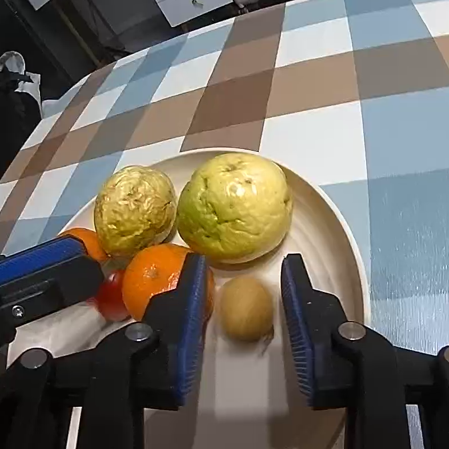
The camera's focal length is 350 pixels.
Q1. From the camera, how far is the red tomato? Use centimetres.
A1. ~16.0 centimeters

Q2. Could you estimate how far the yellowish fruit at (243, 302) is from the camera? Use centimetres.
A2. ~13.0 centimeters

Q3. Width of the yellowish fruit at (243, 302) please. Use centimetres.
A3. ~2.2 centimeters

